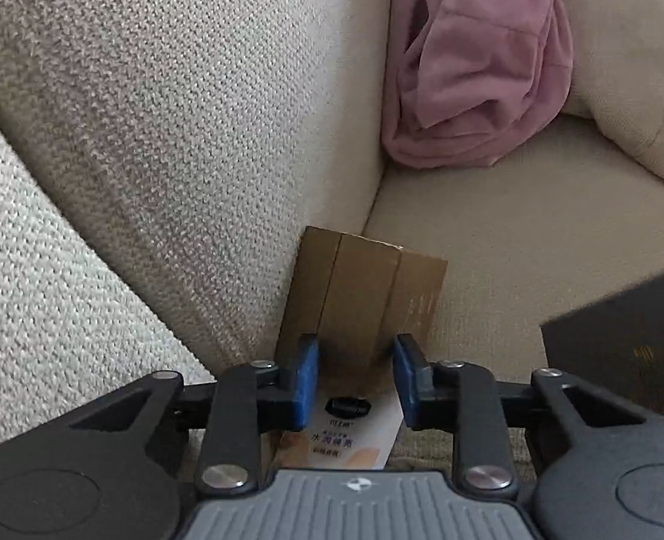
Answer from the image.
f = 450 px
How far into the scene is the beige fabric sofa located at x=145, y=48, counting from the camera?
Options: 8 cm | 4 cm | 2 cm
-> 8 cm
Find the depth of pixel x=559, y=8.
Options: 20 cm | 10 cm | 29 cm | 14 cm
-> 20 cm
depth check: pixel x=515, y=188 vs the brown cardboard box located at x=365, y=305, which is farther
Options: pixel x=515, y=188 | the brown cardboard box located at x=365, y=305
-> pixel x=515, y=188
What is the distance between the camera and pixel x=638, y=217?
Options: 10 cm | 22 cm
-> 22 cm
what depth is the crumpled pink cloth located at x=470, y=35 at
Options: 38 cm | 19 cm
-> 19 cm
